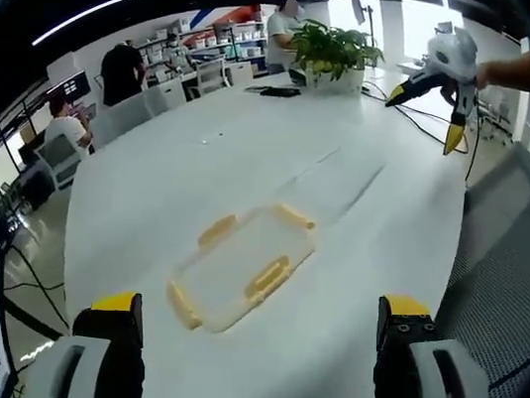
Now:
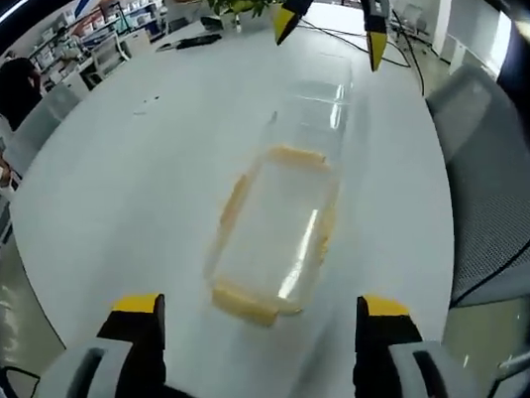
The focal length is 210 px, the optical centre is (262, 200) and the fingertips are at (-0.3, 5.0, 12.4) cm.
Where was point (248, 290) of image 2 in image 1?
[191, 300]
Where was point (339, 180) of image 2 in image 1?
[315, 246]
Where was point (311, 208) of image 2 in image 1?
[274, 261]
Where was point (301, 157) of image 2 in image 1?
[292, 218]
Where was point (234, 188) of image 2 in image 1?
[216, 222]
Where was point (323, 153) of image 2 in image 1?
[313, 220]
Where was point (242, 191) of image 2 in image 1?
[228, 228]
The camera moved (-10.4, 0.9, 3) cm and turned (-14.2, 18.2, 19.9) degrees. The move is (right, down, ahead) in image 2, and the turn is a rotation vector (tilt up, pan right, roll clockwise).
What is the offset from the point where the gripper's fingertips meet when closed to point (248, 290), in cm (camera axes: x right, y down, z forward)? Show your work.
Same point in image 1: (191, 300)
Lens distortion: significant, but it mostly cancels in the depth
Without the rotation = (191, 300) rotated by (14.2, -18.2, -19.9) degrees = (152, 281)
Shift in x = 152 - 248 = -96 px
Pixels from centre = 152 - 262 = -110 px
Depth = (focal length * move right - pixels from centre * move ahead) / shift = (210 * (-10.4) - (-110) * 3) / (-96) = (-2184 - (-330)) / (-96) = -1854 / (-96) = 19.3 cm
Right of the camera ~ -1.4 cm
Down from the camera ~ 8.7 cm
From the fingertips = (right, down, depth) - fingertips = (-1.4, 8.7, 19.3) - (-0.3, 5.0, 12.4) = (-1.1, 3.7, 6.9) cm
Is that point where the fingertips would close? no
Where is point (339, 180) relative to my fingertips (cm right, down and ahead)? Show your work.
Same point in image 1: (315, 246)
Lens distortion: small
Without the rotation = (315, 246) rotated by (14.2, -18.2, -19.9) degrees = (251, 185)
Shift in x = 251 - 339 = -88 px
Pixels from centre = 251 - 262 = -11 px
Depth = (focal length * move right - pixels from centre * move ahead) / shift = (210 * (-10.4) - (-11) * 3) / (-88) = (-2184 - (-33)) / (-88) = -2151 / (-88) = 24.4 cm
Right of the camera ~ 9.4 cm
Down from the camera ~ -2.5 cm
From the fingertips = (right, down, depth) - fingertips = (9.4, -2.5, 24.4) - (-0.3, 5.0, 12.4) = (9.7, -7.5, 12.0) cm
Is that point where the fingertips would close? no
